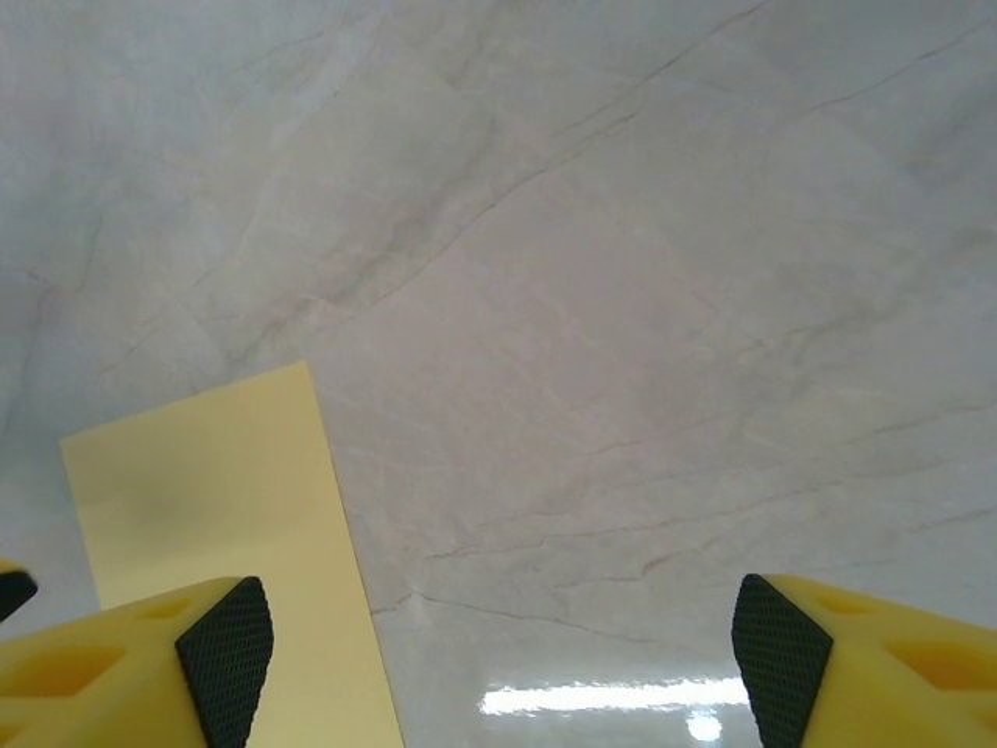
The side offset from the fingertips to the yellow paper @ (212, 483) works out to 13.2 cm left.
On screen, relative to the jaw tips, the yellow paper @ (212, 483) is higher.
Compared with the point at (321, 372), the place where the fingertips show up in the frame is lower.
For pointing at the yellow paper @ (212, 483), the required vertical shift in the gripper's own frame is down.
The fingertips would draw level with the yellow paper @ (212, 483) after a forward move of 16.4 cm.
